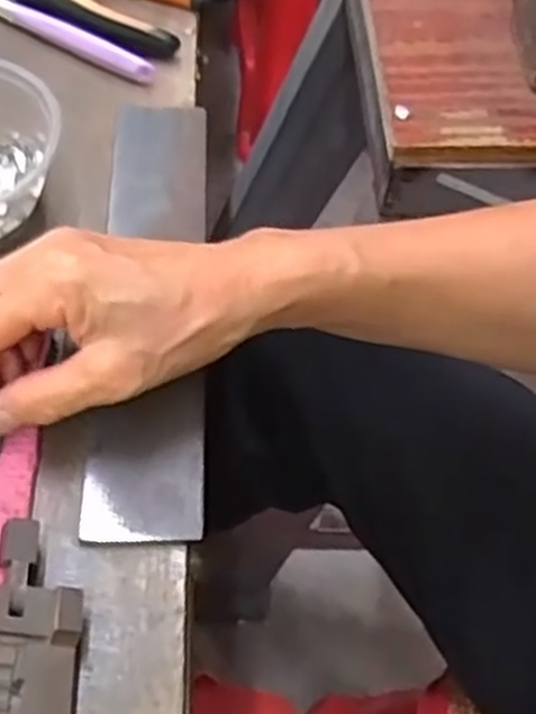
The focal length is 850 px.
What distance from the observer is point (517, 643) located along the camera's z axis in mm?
550

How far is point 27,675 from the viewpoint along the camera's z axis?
29.6 cm

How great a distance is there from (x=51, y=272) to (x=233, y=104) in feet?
3.968

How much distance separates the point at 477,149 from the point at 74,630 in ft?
1.218

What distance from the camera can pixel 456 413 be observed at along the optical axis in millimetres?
544

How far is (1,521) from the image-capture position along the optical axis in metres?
0.334

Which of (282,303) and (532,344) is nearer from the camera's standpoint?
(282,303)

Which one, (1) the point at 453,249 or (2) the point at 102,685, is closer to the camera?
(2) the point at 102,685

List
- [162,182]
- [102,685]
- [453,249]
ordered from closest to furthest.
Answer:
[102,685]
[453,249]
[162,182]

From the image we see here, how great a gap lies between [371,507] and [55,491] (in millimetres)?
262

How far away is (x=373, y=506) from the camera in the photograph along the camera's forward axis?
0.561 meters

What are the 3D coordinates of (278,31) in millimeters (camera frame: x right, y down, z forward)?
(13, -484, 1264)

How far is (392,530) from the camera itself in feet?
1.852

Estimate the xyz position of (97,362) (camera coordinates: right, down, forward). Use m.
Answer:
(-0.065, 0.002, 0.321)

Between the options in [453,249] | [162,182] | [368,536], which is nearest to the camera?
[453,249]

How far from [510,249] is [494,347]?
48mm

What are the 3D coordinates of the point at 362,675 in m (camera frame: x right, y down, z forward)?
(0.105, 0.361, 0.986)

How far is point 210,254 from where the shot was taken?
1.101 feet

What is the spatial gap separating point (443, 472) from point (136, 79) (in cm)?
30.1

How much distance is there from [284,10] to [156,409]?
3.334 feet

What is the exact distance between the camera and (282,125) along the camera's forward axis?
88.1 cm

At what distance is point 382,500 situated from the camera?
0.556 m

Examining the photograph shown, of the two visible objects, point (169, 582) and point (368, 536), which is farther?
point (368, 536)
